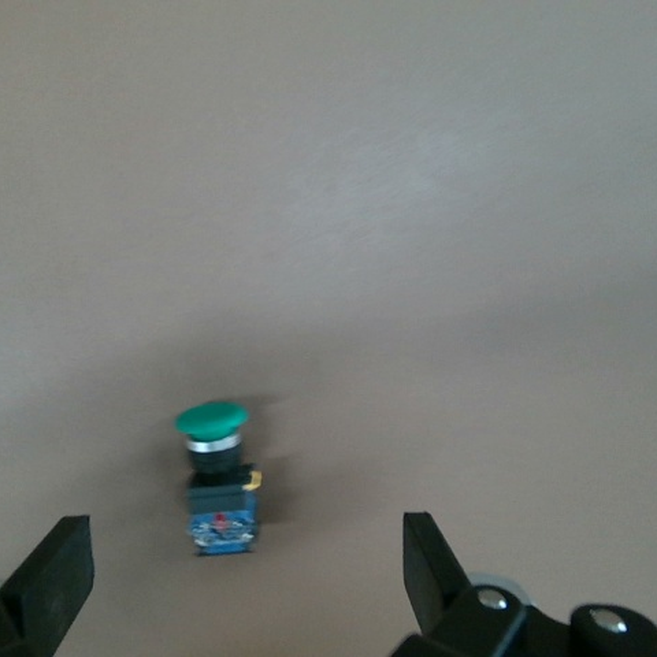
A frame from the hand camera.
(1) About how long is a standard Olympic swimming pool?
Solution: An Olympic swimming pool is 50 metres long.
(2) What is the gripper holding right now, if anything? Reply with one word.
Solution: Nothing
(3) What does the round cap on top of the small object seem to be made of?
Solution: It seems to be made of plastic.
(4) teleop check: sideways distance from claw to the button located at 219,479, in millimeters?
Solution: 22 mm to the left
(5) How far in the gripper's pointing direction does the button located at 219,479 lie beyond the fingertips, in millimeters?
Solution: 124 mm
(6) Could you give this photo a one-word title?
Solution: Pushbutton
